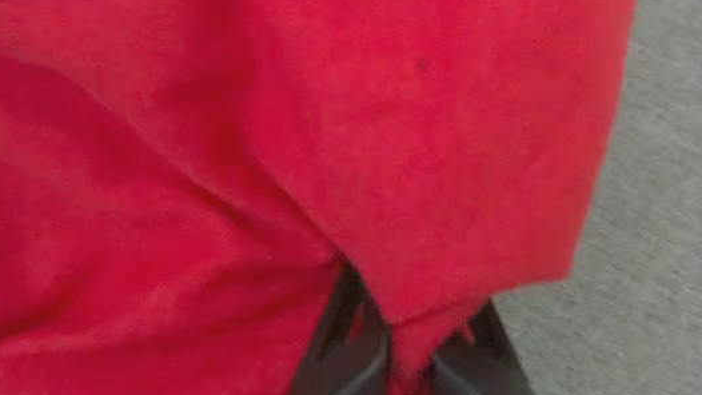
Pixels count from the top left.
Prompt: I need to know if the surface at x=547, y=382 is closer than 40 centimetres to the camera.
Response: Yes

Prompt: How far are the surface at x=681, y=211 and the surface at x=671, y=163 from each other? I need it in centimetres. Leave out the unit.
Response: 1.3

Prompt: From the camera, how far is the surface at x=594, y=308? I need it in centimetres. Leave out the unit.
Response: 16.6

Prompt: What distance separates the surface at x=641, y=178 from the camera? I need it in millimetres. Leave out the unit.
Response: 166

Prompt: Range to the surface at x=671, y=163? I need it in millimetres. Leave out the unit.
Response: 168

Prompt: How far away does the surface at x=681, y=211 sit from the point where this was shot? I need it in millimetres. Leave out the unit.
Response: 169

